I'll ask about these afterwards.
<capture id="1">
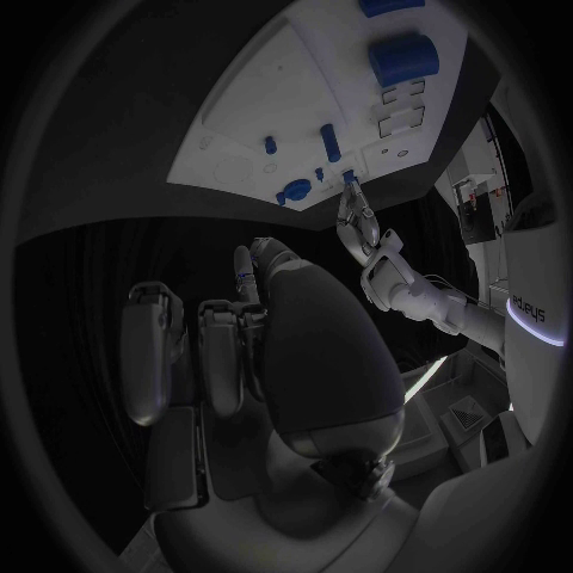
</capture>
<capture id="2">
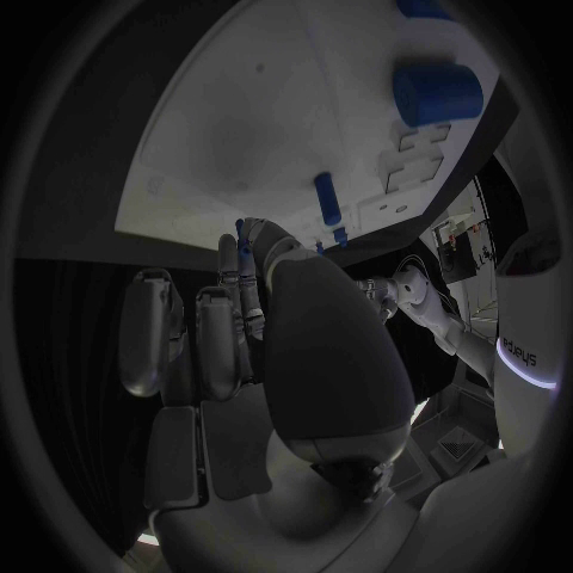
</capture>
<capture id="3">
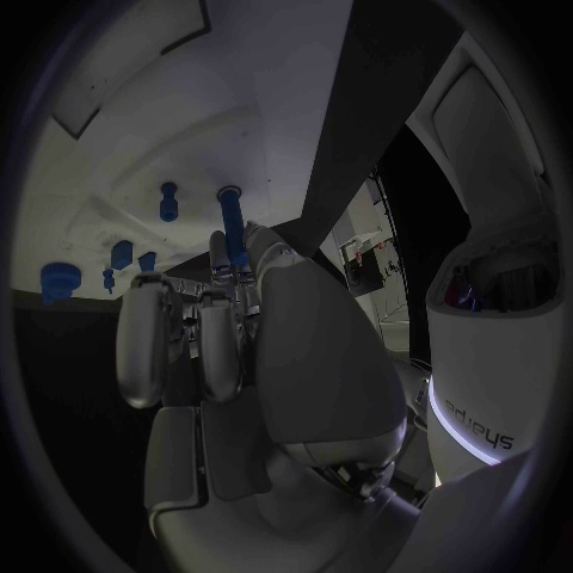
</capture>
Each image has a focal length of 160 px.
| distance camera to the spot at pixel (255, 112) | 7.1 cm |
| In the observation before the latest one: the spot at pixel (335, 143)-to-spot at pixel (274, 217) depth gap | 8.4 cm |
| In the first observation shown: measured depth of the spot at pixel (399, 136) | 17.6 cm |
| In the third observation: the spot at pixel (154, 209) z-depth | 10.3 cm |
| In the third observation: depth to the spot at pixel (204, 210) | 13.6 cm |
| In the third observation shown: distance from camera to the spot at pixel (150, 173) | 7.4 cm |
